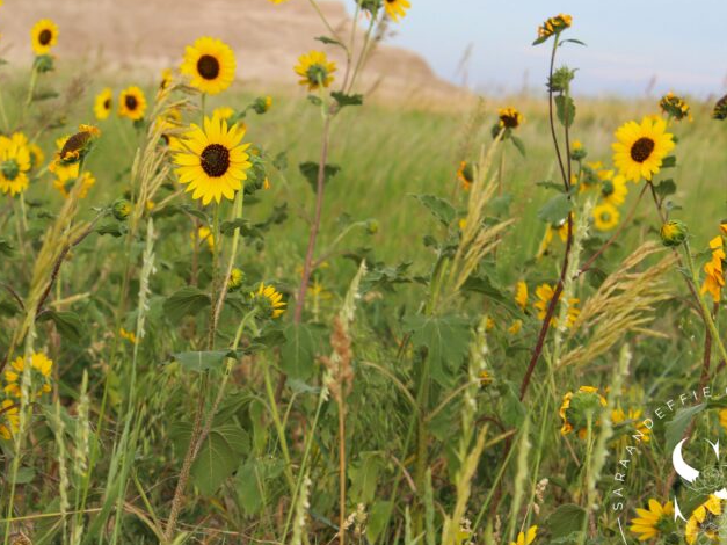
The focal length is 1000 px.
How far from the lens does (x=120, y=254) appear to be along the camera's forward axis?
124 inches

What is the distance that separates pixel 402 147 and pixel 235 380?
3609 mm

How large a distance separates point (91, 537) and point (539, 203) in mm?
3920

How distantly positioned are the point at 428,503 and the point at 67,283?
1.92m

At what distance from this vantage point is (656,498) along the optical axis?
2128mm

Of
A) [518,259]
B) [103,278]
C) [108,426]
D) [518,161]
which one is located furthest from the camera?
[518,161]

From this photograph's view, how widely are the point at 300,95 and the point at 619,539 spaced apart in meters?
6.43

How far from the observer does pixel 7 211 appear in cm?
281

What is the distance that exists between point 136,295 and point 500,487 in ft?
4.04

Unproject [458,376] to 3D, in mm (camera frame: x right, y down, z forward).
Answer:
(173, 190, 1861)

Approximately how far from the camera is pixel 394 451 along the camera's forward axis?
79.0 inches

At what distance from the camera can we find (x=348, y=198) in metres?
4.71

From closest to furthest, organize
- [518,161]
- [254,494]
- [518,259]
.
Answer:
[254,494], [518,259], [518,161]

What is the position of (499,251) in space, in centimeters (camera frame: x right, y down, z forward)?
(39, -6, 290)

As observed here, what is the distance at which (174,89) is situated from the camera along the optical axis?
1.64m

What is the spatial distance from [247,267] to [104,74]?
27.8 ft

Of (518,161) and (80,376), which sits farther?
(518,161)

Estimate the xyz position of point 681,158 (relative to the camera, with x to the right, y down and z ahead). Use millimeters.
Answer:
(2201, -798, 7118)

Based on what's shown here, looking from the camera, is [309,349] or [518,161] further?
[518,161]

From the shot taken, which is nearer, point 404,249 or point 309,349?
point 309,349

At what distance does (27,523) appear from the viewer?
1794 mm

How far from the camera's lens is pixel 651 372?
296 cm

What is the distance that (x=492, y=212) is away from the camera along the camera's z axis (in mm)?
2018
